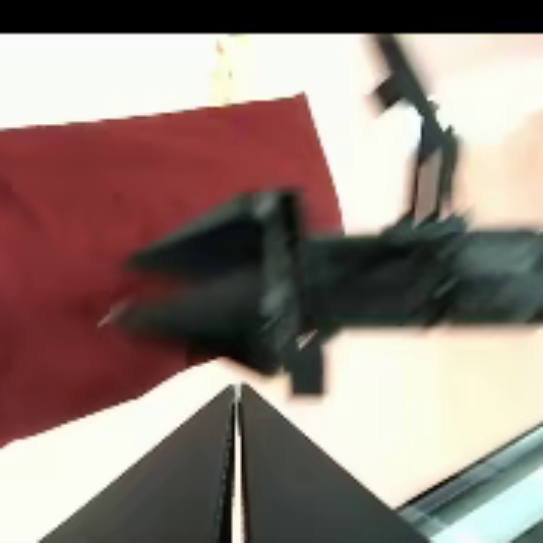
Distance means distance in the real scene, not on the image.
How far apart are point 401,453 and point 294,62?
331mm

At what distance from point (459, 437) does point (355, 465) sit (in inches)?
4.66

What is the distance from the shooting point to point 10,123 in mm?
468

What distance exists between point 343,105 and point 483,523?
15.01 inches

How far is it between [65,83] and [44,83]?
14 millimetres

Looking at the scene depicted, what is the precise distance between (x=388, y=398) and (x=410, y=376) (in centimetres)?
2.9

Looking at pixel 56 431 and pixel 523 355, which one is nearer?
pixel 56 431

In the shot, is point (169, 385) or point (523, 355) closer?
point (169, 385)

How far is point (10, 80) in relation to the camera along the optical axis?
0.472m

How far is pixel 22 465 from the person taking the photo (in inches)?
17.76

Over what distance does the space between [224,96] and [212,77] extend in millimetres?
16

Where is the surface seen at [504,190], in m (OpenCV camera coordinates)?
(0.214, -0.074, 0.690)

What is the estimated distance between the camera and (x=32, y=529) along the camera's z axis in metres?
0.450

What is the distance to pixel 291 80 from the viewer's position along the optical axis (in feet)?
1.920

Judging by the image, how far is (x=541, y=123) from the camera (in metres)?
0.725

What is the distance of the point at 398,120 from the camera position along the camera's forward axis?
2.087ft

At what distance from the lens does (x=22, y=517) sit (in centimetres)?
44.8

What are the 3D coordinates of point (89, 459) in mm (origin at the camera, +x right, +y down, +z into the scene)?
(-119, 124, 473)

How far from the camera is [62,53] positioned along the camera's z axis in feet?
1.616

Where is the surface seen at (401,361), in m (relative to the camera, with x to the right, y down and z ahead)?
(0.108, 0.076, 0.618)
